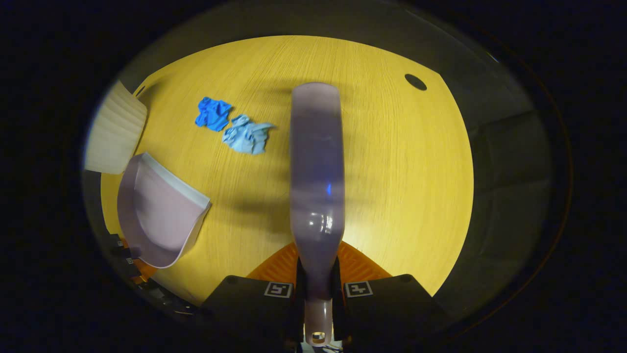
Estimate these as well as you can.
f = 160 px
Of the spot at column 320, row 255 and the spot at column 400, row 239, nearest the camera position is the spot at column 320, row 255.
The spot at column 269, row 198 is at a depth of 167 mm.
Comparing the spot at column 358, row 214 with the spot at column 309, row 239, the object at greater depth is the spot at column 358, row 214.
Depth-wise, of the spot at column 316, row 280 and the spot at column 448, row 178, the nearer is the spot at column 316, row 280.
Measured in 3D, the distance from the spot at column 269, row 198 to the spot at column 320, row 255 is 99 mm.
